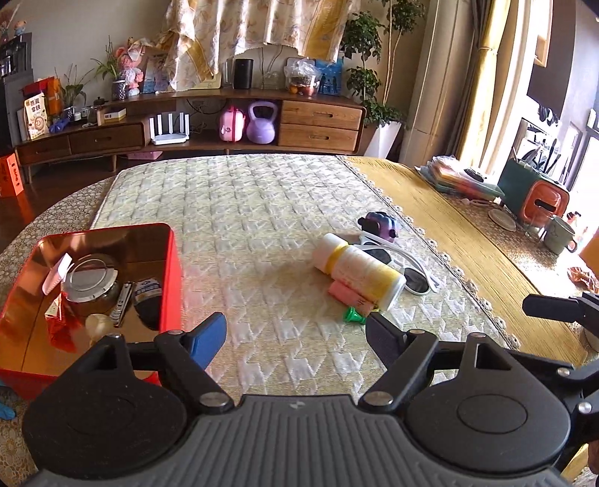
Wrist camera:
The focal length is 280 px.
- Straight-line distance, pixel 370,221 to pixel 454,233? Use cm.
- 20.9cm
- Can you see whether pixel 454,233 or pixel 477,124 is farther from the camera?
- pixel 477,124
- Give me the range from the camera to pixel 270,257. Use cm.
- 34.7cm
- From the camera's point of view, which is nearer: pixel 234,350 or pixel 343,53?
- pixel 234,350
- Depth reading at pixel 370,221? Use cm.
- 36.9cm
- What is the Euclidean distance between pixel 234,350 and pixel 343,53? Use cm.
- 184.3cm
- How long would a straight line from pixel 270,257 to pixel 477,124 be? Use cm.
- 170.3cm
